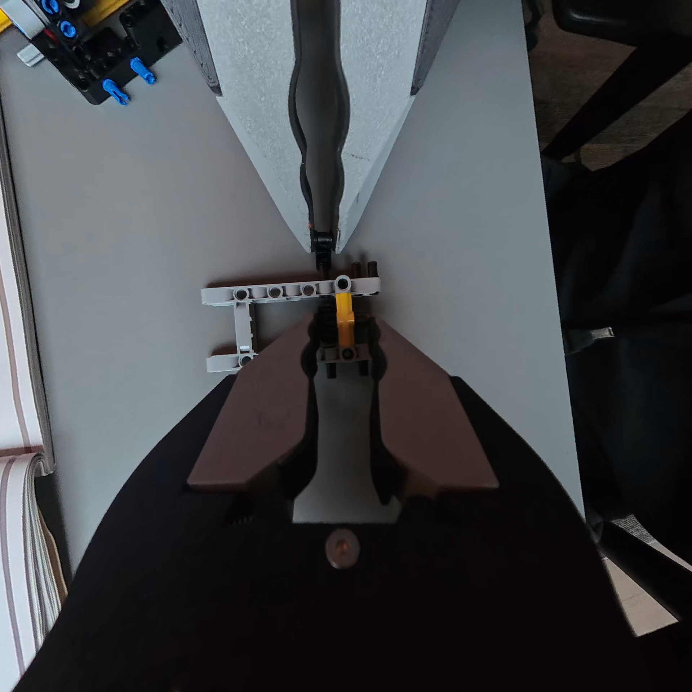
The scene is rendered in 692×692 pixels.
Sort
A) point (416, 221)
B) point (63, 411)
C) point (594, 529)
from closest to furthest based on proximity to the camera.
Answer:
point (63, 411)
point (416, 221)
point (594, 529)

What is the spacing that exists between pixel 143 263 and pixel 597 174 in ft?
1.260

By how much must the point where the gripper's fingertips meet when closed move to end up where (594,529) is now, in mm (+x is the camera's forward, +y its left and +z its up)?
(173, -279, -221)

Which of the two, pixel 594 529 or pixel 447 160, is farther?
pixel 594 529

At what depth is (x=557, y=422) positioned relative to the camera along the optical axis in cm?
18.3

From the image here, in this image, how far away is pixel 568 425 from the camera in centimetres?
18.4

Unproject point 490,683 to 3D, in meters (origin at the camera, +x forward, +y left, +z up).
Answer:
(0.037, -0.019, -0.043)

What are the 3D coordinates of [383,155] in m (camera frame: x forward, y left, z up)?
(0.108, -0.014, 0.071)

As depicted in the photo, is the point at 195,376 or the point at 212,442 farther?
the point at 195,376

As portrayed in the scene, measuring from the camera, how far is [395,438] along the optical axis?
74 mm

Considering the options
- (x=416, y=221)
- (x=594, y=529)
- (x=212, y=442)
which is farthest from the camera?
(x=594, y=529)

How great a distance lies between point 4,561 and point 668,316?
0.352m

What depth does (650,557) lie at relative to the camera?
319 mm

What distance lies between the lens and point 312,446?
7.6 centimetres

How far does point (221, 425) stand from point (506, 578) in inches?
2.68

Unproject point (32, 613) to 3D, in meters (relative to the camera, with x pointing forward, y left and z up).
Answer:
(0.116, 0.126, -0.107)

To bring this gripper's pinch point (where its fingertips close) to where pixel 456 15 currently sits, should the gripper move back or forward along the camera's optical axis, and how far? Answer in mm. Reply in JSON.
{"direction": "forward", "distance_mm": 21}

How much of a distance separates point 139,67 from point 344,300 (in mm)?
141

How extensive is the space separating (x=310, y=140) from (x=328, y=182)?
23 millimetres

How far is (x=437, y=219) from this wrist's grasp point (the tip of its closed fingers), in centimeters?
8.2

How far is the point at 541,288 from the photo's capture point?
18.3 centimetres

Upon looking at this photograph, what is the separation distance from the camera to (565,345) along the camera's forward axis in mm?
228

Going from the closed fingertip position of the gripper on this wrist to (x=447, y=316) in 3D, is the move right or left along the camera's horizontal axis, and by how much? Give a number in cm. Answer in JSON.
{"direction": "right", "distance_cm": 6.0}

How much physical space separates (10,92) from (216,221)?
9.9 centimetres

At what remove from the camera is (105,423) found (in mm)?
135

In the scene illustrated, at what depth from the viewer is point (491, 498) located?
61mm

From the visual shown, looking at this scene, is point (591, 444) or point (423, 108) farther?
point (591, 444)
